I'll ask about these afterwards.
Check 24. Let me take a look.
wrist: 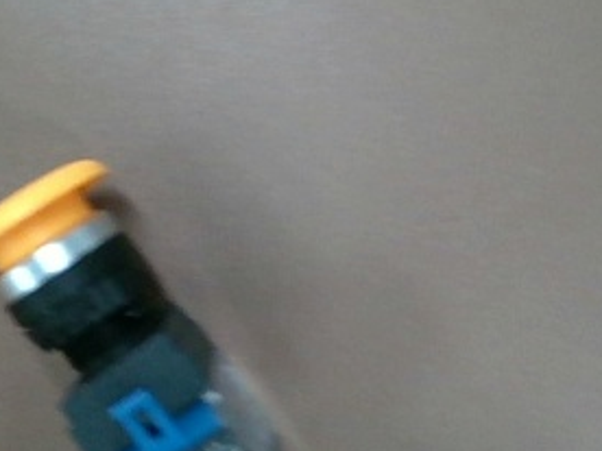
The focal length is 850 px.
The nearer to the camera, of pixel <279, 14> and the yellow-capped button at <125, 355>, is the yellow-capped button at <125, 355>.
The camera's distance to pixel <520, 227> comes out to 20.2 centimetres.
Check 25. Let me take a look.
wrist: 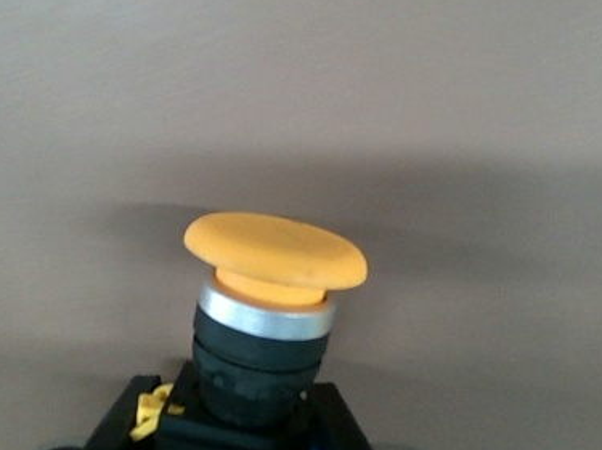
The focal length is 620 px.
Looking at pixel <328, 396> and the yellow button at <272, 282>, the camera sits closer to the yellow button at <272, 282>.
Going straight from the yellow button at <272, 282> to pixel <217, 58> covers 6.7 centimetres.
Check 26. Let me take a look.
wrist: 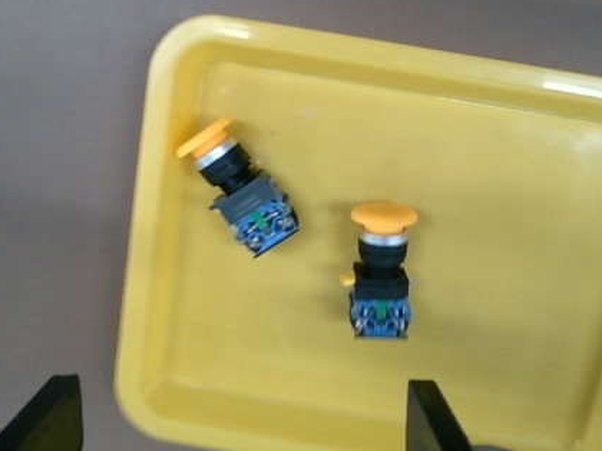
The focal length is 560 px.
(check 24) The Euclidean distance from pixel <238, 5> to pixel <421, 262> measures 7.5 centimetres.
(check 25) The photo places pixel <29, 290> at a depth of 16.4 centimetres.
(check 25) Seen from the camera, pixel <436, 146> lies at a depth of 16.3 centimetres.
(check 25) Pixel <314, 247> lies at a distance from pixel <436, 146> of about 5.5 centimetres.
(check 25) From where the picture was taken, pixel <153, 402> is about 14.4 centimetres away.
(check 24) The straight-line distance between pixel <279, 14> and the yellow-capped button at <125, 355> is 8.8 centimetres.
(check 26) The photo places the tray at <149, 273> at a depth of 33.8 centimetres.
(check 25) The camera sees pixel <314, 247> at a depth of 12.7 centimetres.
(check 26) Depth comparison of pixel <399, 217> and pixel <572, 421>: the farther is pixel <572, 421>.
